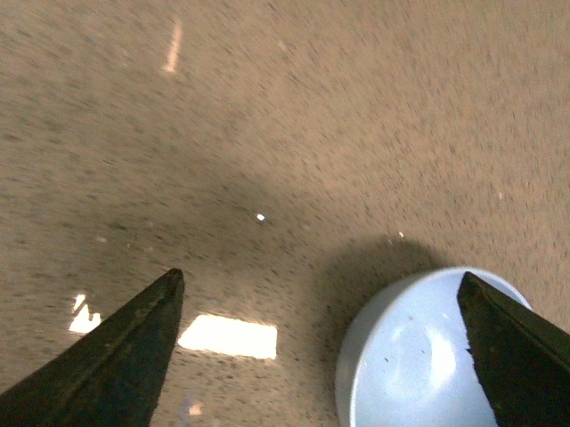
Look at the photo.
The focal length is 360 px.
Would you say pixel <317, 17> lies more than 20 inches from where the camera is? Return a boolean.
False
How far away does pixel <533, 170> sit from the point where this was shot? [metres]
0.290 metres.
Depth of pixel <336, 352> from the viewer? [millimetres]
214 millimetres.
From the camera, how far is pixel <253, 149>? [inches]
8.2 inches.
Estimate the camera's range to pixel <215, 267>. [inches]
7.7 inches.
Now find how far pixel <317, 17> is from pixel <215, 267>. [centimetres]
17.3 centimetres.
